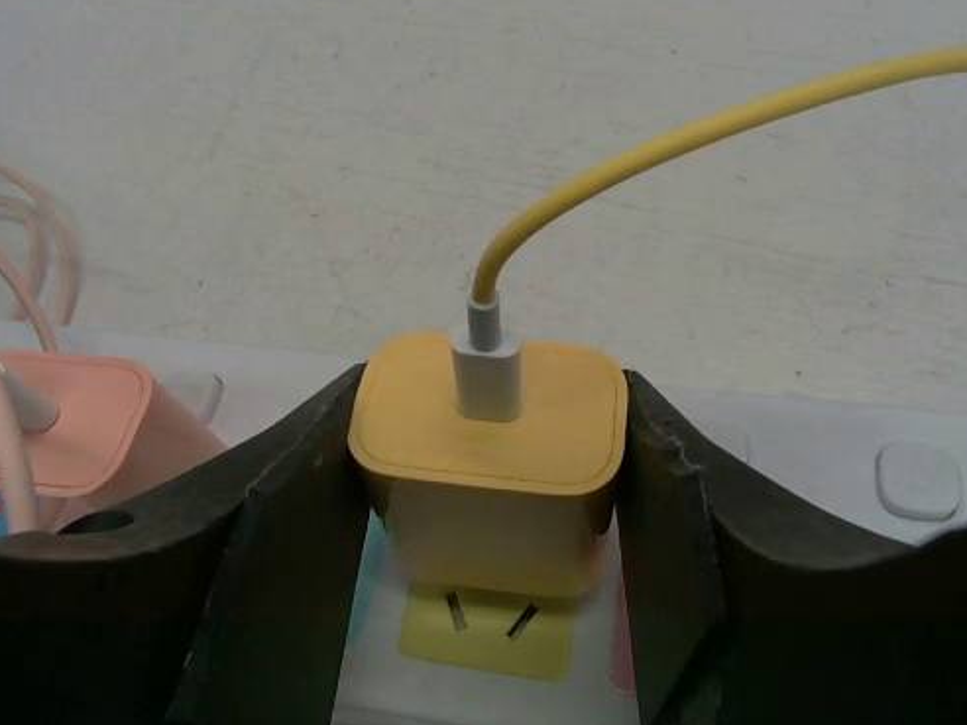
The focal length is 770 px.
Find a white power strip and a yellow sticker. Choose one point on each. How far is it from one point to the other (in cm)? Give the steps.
White power strip: pixel (952, 470), depth ≈ 18.7 cm
Yellow sticker: pixel (508, 635), depth ≈ 17.4 cm
Offset in the image plane ≈ 11.4 cm
Depth offset = 18.7 - 17.4 = 1.3 cm
Total distance = √(offset in the image plane² + depth offset²) = √(11.4² + 1.3²) = 11.5 cm
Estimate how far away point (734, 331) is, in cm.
21.6
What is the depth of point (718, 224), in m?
0.237
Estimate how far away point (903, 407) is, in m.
0.198
